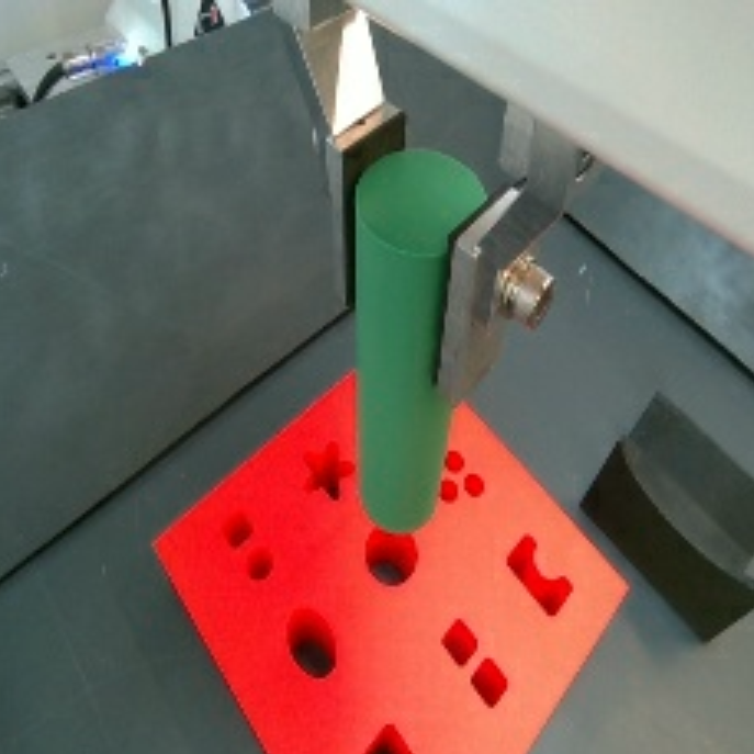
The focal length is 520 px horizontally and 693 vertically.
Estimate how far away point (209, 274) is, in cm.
43.0
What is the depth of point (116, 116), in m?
0.385
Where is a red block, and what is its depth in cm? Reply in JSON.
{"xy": [396, 686], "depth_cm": 31.1}
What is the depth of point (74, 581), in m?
0.374
